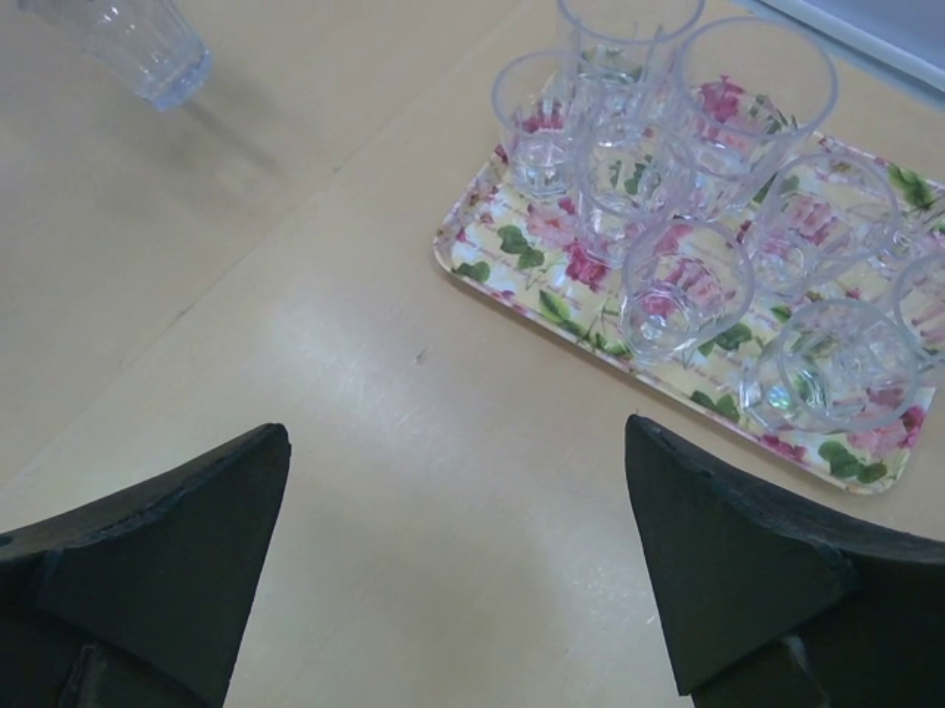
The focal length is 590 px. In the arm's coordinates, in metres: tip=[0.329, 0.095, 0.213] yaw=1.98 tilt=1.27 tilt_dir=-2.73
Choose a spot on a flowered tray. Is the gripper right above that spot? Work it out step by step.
Flowered tray: pixel (510, 247)
Where the gripper would land: (474, 524)
Gap right in the picture: about 0.025 m
Gap up in the picture: about 0.170 m
Picture right, in the arm's axes = (cos(yaw), sin(yaw)) = (cos(1.98), sin(1.98)) = (-0.398, 0.917)
Picture up, in the arm's axes = (-sin(yaw), cos(yaw)) = (-0.917, -0.398)
Move = gap right * picture right + gap up * picture up = 0.025 * (-0.398, 0.917) + 0.170 * (-0.917, -0.398) = (-0.166, -0.045) m
Target = tip + move = (0.329, 0.095) + (-0.166, -0.045) = (0.163, 0.050) m
Length of the move = sqrt((-0.166)^2 + (-0.045)^2) = 0.172 m
Lined up (within 0.02 m)? 0.172 >= 0.02, so no
